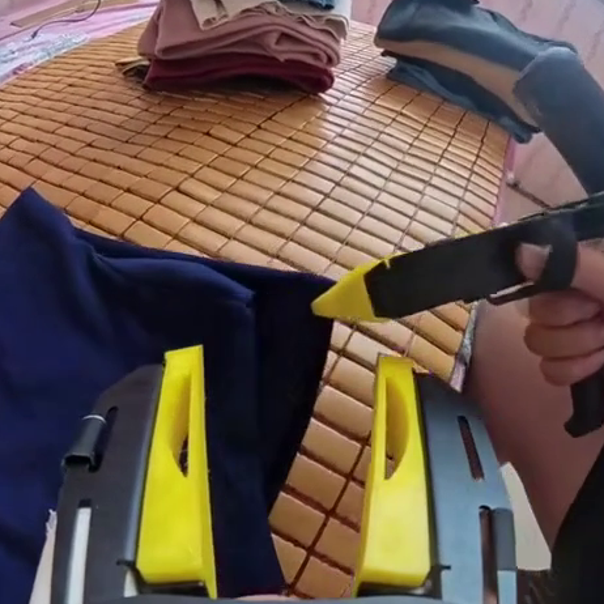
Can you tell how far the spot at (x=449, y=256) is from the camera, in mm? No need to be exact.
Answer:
134
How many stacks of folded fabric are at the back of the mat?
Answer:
There are two stacks of folded fabric.
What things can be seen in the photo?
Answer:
In view are a dark blue garment, two piles of folded cloth, a tan tiled mat, black grippers with yellow tips, and a person's hand and leg.
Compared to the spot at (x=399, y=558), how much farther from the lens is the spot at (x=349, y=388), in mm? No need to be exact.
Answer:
159
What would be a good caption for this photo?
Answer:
A hand-held gripper with yellow tips is being used near a navy garment on a tiled bamboo-style mat.
